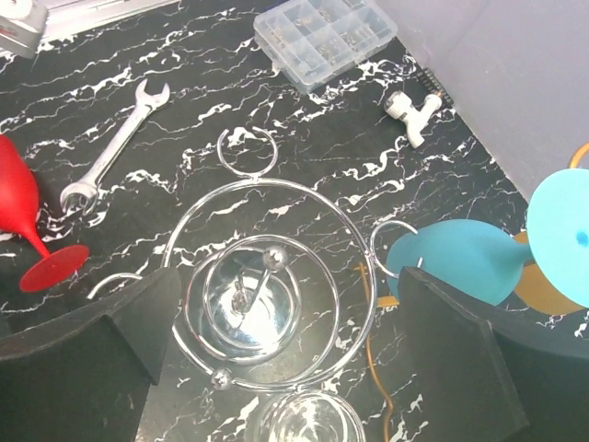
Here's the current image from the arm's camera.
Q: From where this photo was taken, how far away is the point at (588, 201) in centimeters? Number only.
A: 21.5
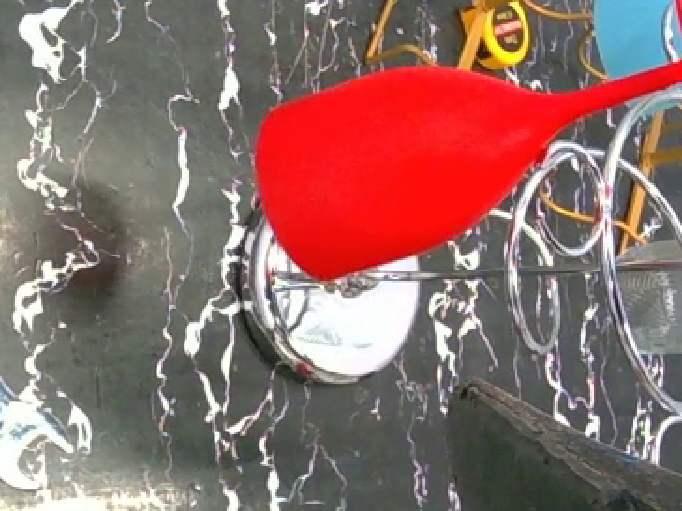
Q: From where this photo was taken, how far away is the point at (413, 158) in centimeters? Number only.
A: 32.1
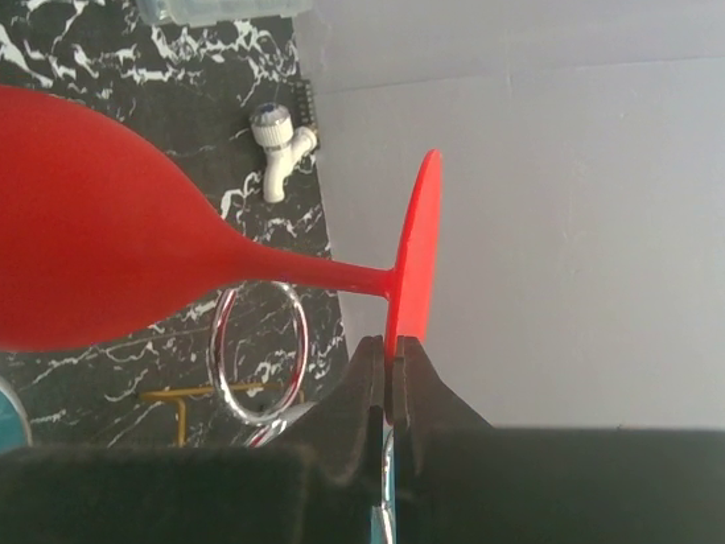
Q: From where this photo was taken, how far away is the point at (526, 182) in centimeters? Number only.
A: 58.5
